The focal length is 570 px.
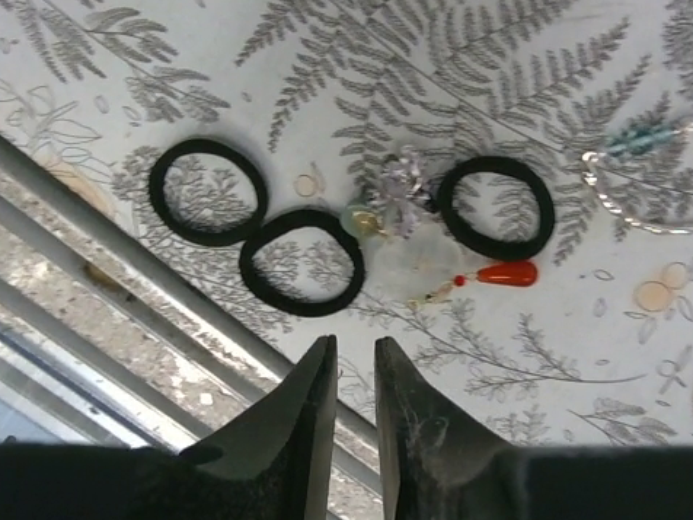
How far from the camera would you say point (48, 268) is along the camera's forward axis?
0.212m

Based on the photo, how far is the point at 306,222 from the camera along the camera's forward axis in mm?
192

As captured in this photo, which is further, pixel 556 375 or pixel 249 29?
pixel 556 375

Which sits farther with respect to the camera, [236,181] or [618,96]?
[236,181]

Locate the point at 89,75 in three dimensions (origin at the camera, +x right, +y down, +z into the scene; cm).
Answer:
(-8.3, -5.9, 18.6)

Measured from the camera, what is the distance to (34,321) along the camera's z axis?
0.220 meters

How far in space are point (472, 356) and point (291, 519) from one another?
156 millimetres

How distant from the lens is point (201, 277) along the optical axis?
0.207 meters

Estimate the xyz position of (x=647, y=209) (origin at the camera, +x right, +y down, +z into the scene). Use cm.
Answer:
(9.8, -1.7, 18.3)

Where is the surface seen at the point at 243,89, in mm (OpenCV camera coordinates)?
(-32, -54, 183)

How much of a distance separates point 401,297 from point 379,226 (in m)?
0.028

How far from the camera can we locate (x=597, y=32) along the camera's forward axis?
0.546 feet

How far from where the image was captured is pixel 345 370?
0.215 m

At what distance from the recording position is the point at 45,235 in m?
0.207

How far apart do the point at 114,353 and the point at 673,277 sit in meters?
0.206

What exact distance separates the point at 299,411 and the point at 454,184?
111 millimetres

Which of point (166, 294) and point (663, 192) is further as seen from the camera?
point (166, 294)

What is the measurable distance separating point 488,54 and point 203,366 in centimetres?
15.0

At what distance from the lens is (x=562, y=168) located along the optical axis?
0.181 metres

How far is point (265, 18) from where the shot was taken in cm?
17.4

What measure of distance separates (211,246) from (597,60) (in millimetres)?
138
